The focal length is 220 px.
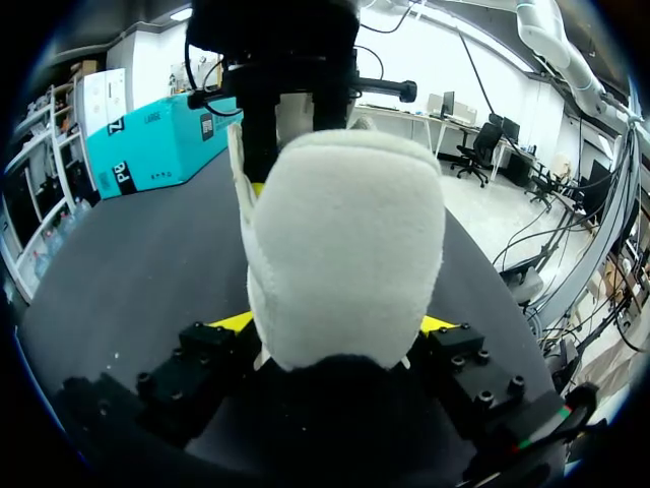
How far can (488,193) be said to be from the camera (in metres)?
2.25

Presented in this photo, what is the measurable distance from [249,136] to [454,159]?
12.577ft

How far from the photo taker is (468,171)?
2613 millimetres

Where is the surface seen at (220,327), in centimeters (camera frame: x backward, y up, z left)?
(-7.4, -3.6, 4.4)

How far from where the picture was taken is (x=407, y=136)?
2.89 m

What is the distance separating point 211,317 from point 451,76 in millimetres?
3867

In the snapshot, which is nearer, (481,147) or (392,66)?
(481,147)

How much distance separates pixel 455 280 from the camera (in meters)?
0.17

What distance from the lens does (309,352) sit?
0.06 m

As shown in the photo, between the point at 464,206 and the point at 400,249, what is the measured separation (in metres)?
2.29

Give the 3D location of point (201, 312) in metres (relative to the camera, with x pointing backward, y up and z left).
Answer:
(-0.130, -0.054, 0.094)

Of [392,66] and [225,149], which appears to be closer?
[225,149]

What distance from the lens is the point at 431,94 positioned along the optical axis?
7.997 ft

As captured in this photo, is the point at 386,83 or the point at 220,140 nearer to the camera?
the point at 386,83

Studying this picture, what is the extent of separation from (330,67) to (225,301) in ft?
0.55

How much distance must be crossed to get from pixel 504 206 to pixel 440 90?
6.494 feet

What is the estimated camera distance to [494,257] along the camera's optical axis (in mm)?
1284

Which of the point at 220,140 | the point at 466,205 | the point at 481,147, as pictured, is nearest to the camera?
the point at 220,140

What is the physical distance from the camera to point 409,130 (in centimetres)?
281.4

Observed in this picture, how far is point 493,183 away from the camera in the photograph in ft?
8.60

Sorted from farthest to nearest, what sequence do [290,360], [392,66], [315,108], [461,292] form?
1. [392,66]
2. [461,292]
3. [315,108]
4. [290,360]

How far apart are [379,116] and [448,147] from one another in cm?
127.1

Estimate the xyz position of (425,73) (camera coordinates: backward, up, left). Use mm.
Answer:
(-2242, 2458, -1415)
